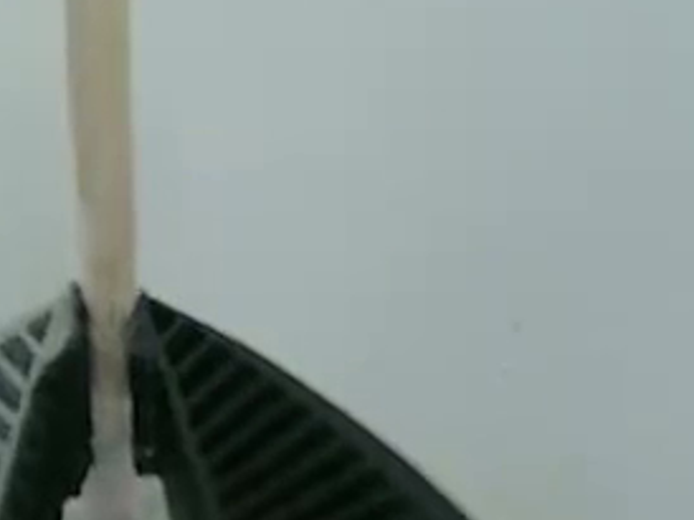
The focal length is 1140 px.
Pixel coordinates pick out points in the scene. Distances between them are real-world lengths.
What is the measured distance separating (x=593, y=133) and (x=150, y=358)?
0.351m

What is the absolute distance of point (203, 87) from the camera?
39.5 centimetres

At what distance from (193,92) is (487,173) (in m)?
0.120

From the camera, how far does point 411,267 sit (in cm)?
46.3

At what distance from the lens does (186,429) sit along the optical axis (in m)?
0.103

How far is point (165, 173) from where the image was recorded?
41.3 cm

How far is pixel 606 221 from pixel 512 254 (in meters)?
0.039

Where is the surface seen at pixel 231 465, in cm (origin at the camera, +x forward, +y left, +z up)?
(9.8, 1.0, -1.7)

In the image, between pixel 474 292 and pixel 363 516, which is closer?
pixel 363 516

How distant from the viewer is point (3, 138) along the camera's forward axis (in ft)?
1.271

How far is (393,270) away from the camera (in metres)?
0.462

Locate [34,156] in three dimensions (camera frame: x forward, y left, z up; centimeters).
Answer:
(39.4, 11.0, 3.6)

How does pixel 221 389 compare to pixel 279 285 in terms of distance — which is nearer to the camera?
pixel 221 389

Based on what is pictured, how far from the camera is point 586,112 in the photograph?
0.435 meters

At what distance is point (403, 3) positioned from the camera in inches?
15.43

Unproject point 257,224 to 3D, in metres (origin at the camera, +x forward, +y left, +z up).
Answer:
(0.436, 0.034, 0.013)

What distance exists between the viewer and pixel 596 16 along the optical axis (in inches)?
16.15

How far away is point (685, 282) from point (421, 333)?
11.1 centimetres

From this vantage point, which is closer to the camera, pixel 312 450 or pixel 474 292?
pixel 312 450

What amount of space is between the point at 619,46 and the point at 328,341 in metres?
0.163

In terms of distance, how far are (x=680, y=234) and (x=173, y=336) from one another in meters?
0.395
